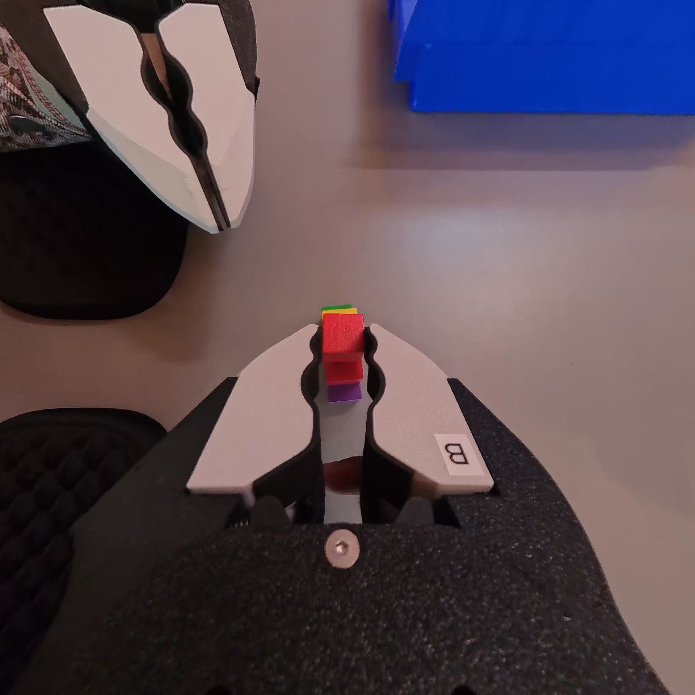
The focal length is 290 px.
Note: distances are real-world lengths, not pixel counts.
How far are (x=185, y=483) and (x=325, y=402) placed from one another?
13.3cm

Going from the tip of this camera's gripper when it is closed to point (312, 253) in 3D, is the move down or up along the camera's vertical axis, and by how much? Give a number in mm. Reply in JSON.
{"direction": "up", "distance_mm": 61}

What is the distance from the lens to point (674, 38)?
18.7cm

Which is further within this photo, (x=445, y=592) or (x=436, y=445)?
(x=436, y=445)

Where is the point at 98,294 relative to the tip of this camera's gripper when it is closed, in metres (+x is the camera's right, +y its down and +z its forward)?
(-0.161, -0.026, 0.047)

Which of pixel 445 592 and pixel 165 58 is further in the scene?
pixel 165 58

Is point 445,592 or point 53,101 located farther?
point 53,101

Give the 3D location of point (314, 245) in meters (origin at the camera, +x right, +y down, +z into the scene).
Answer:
(-0.025, -0.076, 0.217)

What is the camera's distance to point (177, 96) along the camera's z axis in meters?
0.129

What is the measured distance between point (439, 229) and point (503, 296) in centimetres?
6.9

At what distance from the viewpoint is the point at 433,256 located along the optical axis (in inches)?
8.56

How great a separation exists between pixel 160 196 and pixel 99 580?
0.411 feet

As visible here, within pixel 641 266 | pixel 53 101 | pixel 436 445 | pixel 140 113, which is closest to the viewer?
pixel 436 445

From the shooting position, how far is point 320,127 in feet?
0.783

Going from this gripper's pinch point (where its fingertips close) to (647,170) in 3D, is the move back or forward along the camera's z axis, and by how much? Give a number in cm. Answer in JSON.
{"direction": "forward", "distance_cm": 9.0}

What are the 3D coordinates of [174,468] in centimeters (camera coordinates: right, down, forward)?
(-3.9, 2.8, 6.6)

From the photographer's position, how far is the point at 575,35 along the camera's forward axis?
18.6 cm

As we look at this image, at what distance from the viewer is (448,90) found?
0.223m

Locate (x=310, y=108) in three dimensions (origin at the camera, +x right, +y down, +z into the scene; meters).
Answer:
(-0.031, -0.198, 0.242)

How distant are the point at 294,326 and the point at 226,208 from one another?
3.84 inches

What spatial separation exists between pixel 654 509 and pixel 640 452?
0.112 ft

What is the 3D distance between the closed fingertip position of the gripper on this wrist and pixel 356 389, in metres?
0.045

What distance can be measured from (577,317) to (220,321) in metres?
0.255

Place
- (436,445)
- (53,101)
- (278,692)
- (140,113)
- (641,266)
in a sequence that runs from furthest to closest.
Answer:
(641,266), (53,101), (140,113), (436,445), (278,692)

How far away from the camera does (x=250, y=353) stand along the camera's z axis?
20.0cm

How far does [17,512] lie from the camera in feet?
0.523

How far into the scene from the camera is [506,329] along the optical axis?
207 mm
